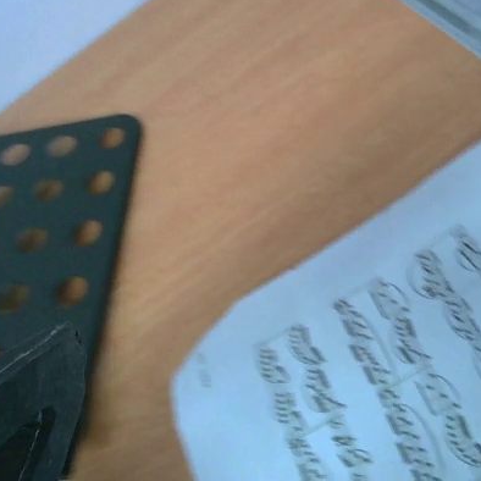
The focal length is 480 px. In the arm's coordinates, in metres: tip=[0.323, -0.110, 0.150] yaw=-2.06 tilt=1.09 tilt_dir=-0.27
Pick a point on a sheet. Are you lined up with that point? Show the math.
Sheet: at (458, 336)
Spot straight below the gripper: (419, 433)
Error right in the image: about 0.023 m
Error up in the image: about 0.036 m
Image right, in the arm's axes = (cos(yaw), sin(yaw)) = (cos(-2.06), sin(-2.06)) = (-0.470, -0.883)
Image up, in the arm's axes = (-sin(yaw), cos(yaw)) = (0.883, -0.470)
Move = error right * image right + error up * image up = 0.023 * (-0.470, -0.883) + 0.036 * (0.883, -0.470) = (0.021, -0.037) m
Target = tip + move = (0.323, -0.110) + (0.021, -0.037) = (0.344, -0.147) m
Distance to move = sqrt(0.021^2 + (-0.037)^2) = 0.043 m
Lined up (within 0.02 m)? 0.043 >= 0.02, so no
